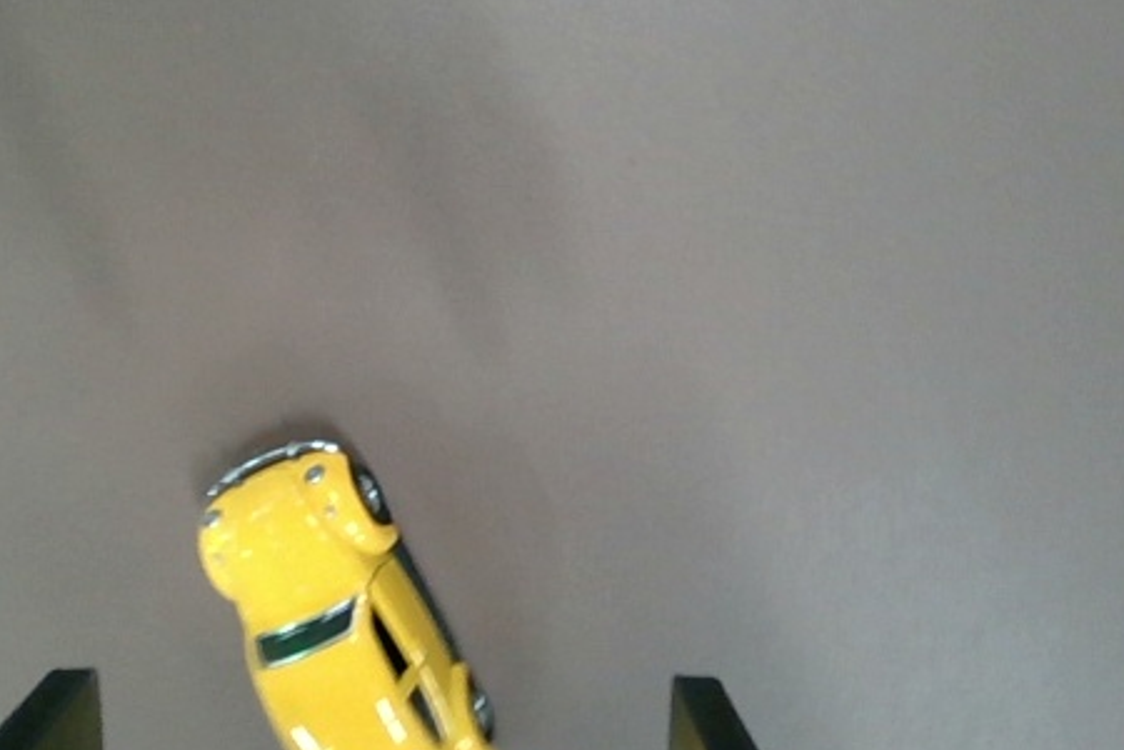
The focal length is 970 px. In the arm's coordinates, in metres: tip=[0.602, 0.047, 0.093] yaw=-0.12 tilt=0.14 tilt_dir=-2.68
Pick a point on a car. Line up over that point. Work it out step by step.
Car: at (378, 708)
Where the gripper would land: (454, 508)
Offset right in the picture ≈ -0.015 m
Offset up in the picture ≈ -0.039 m
Picture right, in the arm's axes = (cos(yaw), sin(yaw)) = (cos(-0.12), sin(-0.12)) = (0.993, -0.120)
Picture up, in the arm's axes = (-sin(yaw), cos(yaw)) = (0.120, 0.993)
Move = offset right × picture right + offset up × picture up = -0.015 × (0.993, -0.120) + (-0.039) × (0.120, 0.993) = (-0.020, -0.037) m
New position = tip + move = (0.602, 0.047) + (-0.020, -0.037) = (0.582, 0.010) m
Distance to move = √((-0.020)² + (-0.037)²) = 0.042 m
Lined up before moving (within 0.02 m)? 0.042 ≥ 0.02, so no
